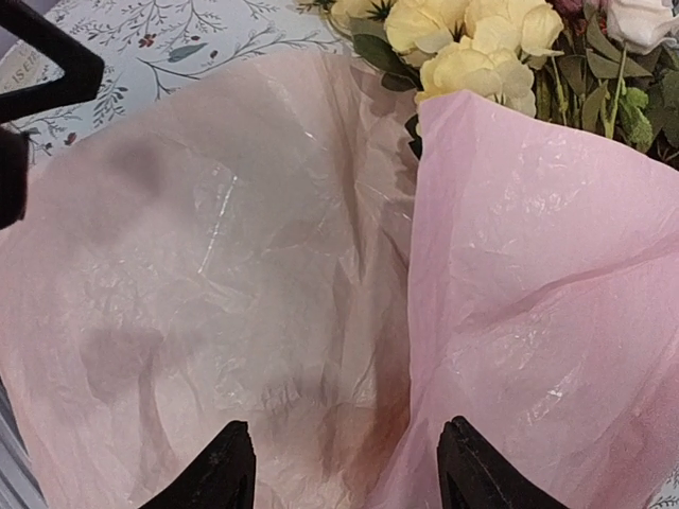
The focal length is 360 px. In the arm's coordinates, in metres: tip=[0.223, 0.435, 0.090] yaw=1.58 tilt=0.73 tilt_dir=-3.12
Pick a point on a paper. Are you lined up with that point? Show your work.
Paper: at (204, 265)
Where the gripper would land if it went straight down: (347, 404)
Error right in the image ≈ -0.071 m
Error up in the image ≈ 0.069 m
Image right, in the arm's axes = (cos(yaw), sin(yaw)) = (cos(1.58), sin(1.58)) = (-0.009, 1.000)
Image up, in the arm's axes = (-sin(yaw), cos(yaw)) = (-1.000, -0.009)
Move = error right * image right + error up * image up = -0.071 * (-0.009, 1.000) + 0.069 * (-1.000, -0.009) = (-0.068, -0.072) m
Goal = tip + move = (0.223, 0.435) + (-0.068, -0.072) = (0.155, 0.363) m
Distance to move = sqrt((-0.068)^2 + (-0.072)^2) = 0.099 m
Lined up (within 0.02 m)? 0.099 >= 0.02, so no
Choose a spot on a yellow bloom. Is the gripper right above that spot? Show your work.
Yellow bloom: at (422, 25)
Where the gripper would land if it went straight down: (347, 404)
Error right in the image ≈ 0.042 m
Error up in the image ≈ 0.176 m
Image right, in the arm's axes = (cos(yaw), sin(yaw)) = (cos(1.58), sin(1.58)) = (-0.009, 1.000)
Image up, in the arm's axes = (-sin(yaw), cos(yaw)) = (-1.000, -0.009)
Move = error right * image right + error up * image up = 0.042 * (-0.009, 1.000) + 0.176 * (-1.000, -0.009) = (-0.176, 0.040) m
Goal = tip + move = (0.223, 0.435) + (-0.176, 0.040) = (0.047, 0.475) m
Distance to move = sqrt((-0.176)^2 + 0.040^2) = 0.180 m
Lined up (within 0.02 m)? 0.180 >= 0.02, so no
